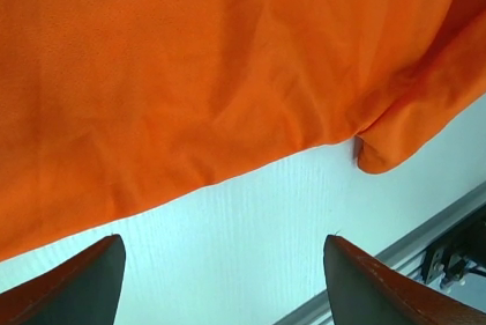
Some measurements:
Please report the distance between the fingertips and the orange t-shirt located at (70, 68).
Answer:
My estimate: 0.11 m.
